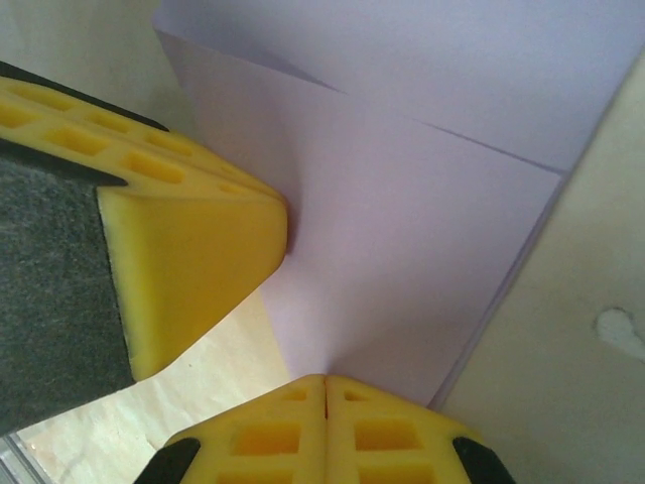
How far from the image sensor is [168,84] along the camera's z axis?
104 millimetres

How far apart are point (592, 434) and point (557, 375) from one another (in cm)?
1.1

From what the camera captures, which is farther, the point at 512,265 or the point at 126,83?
the point at 126,83

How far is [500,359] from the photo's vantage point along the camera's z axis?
7.2 centimetres

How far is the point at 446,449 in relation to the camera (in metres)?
0.061

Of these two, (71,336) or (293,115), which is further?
(293,115)

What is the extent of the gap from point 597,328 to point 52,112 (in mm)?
101

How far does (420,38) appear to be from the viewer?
6.9 cm

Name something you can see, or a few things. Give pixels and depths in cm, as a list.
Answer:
- paper [403, 252]: 7.8 cm

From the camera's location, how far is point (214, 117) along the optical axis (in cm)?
9.8

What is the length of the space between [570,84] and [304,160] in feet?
0.163

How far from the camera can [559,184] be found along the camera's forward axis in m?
0.062

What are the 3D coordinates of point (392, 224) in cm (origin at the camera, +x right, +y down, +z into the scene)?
(1.4, -0.4, 7.8)

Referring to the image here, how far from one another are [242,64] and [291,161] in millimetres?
26

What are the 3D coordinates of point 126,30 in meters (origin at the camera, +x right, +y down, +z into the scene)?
(-0.055, -0.060, 0.109)

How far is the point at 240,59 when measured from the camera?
91 mm

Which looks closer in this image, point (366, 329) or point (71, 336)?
point (71, 336)

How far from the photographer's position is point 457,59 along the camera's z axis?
2.63 inches
